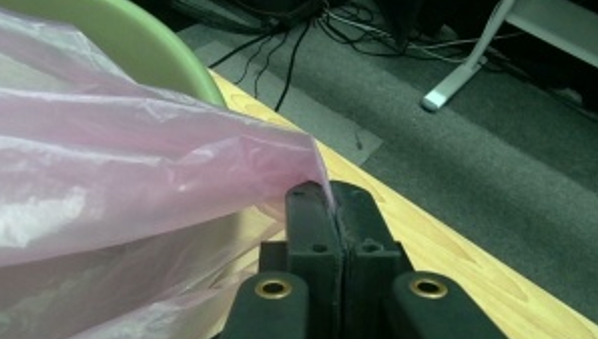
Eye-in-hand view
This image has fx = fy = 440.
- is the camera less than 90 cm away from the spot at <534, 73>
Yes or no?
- No.
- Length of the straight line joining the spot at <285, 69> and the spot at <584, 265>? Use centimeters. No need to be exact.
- 115 cm.
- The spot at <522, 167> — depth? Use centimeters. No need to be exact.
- 151 cm.
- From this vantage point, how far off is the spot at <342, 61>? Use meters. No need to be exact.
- 1.70 m.
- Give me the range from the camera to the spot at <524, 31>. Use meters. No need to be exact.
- 1.81 m.
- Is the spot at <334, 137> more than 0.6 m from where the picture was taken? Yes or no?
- Yes.
